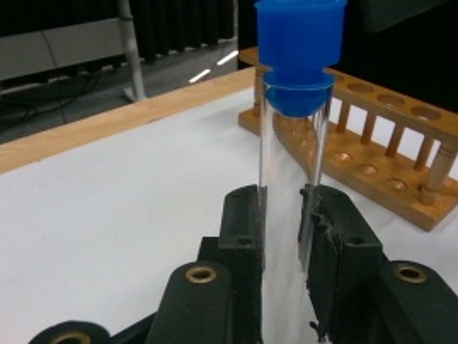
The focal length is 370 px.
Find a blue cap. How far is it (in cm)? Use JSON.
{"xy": [300, 22], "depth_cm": 5.8}
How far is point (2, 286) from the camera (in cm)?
25.4
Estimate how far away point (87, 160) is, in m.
0.372
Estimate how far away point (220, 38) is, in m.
2.554
